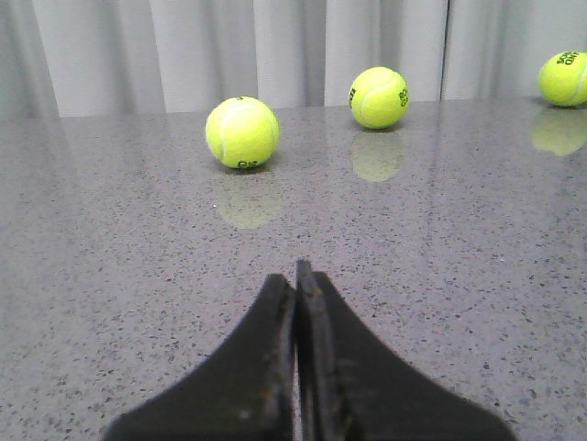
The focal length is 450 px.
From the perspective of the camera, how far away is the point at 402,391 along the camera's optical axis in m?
0.07

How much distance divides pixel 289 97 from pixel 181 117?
0.508ft

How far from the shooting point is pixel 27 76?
65.7cm

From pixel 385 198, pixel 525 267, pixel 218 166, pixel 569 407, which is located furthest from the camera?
pixel 218 166

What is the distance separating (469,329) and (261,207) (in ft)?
0.60

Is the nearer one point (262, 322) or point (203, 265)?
point (262, 322)

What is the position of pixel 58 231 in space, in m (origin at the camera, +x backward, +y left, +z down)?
(-0.333, 0.173, 0.023)

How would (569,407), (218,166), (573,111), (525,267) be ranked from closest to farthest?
(569,407), (525,267), (218,166), (573,111)

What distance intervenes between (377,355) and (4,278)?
0.926ft

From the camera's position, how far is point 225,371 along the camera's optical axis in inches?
2.81

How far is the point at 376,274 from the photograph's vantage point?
261mm

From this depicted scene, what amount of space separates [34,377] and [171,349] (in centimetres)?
6.1

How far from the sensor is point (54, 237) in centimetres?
32.6

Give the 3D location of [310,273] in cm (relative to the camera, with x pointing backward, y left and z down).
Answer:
(-11.7, -0.4, 1.9)

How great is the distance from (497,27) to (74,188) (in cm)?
56.1

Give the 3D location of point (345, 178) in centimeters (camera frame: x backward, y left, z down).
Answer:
(-39.4, -4.5, -1.9)

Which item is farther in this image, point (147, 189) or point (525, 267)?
point (147, 189)

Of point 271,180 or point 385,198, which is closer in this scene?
point 385,198

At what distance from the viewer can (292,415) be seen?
2.86 inches

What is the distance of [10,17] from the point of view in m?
0.62

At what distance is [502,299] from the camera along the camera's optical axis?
0.769 feet

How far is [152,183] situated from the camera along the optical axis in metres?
0.41

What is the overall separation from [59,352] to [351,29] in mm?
524
